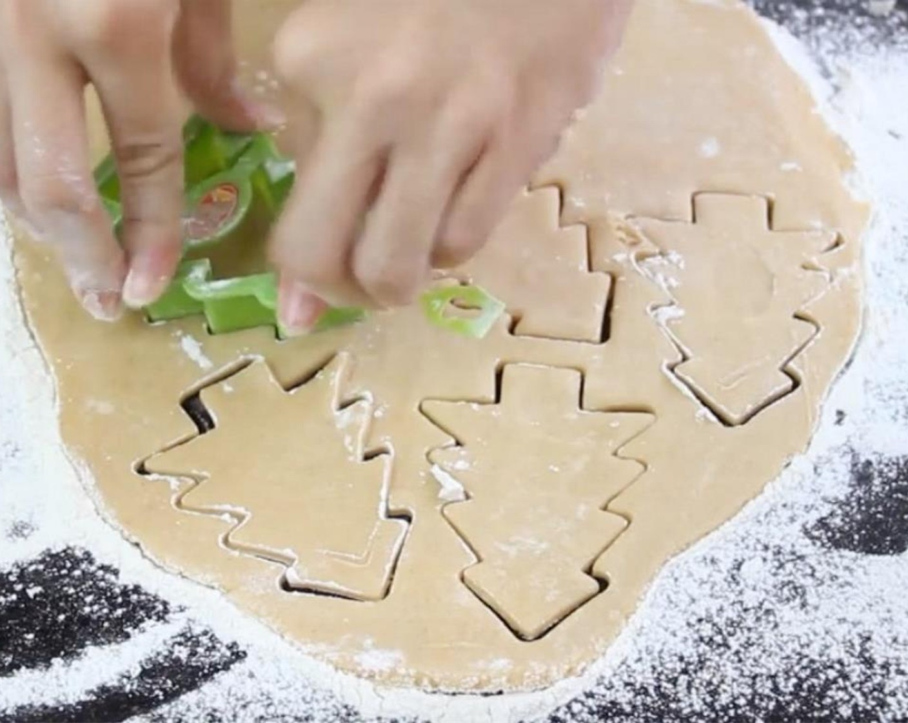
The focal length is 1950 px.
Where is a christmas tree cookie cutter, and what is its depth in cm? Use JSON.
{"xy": [225, 215], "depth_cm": 53.5}
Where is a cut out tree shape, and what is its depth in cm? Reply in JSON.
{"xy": [531, 494], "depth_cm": 49.5}
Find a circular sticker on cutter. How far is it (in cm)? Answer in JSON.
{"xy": [213, 213], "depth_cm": 53.5}
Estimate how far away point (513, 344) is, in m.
0.522
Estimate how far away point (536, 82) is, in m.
0.455
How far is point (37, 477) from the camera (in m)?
0.508
